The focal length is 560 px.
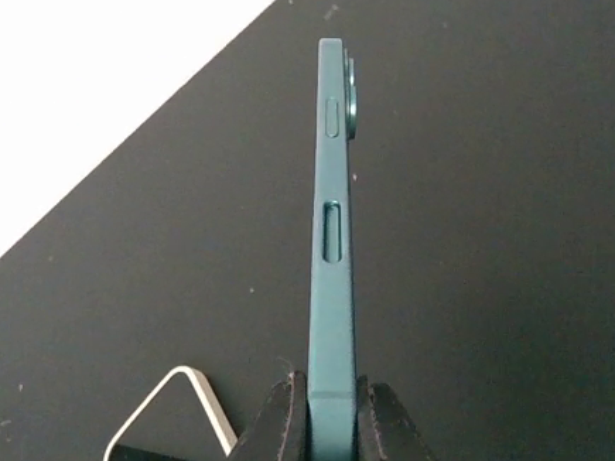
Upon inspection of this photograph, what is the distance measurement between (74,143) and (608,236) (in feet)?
1.49

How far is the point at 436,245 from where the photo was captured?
252 millimetres

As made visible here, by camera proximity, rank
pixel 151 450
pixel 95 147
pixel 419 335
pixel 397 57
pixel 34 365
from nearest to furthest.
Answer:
pixel 419 335, pixel 151 450, pixel 397 57, pixel 34 365, pixel 95 147

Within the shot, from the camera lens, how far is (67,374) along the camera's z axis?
0.40 metres

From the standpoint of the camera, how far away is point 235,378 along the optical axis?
29.4 cm

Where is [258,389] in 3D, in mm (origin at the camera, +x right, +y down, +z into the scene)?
(-25, 80, 281)

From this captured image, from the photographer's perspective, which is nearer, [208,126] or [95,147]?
[208,126]

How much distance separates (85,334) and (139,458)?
132 millimetres

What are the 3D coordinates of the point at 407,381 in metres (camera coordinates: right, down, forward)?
(0.042, 0.063, 0.231)

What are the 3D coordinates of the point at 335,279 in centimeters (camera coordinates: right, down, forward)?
(0.5, 0.8, 9.7)

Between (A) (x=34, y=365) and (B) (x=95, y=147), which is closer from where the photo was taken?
(A) (x=34, y=365)

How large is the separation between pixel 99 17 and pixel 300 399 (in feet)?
1.43

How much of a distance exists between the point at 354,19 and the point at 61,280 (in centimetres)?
31.6

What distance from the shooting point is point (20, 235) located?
56.5cm

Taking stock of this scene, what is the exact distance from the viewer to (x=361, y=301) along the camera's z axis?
26.5 cm

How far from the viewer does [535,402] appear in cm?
19.2

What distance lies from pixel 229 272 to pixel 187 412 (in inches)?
3.25

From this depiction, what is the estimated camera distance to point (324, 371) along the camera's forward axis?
8.6 centimetres

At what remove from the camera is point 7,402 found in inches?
17.06

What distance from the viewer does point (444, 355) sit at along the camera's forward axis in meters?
0.22

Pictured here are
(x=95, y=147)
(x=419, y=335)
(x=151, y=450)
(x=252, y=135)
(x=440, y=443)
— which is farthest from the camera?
(x=95, y=147)

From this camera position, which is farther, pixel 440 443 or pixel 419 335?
pixel 419 335

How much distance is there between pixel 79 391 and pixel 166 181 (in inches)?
6.38
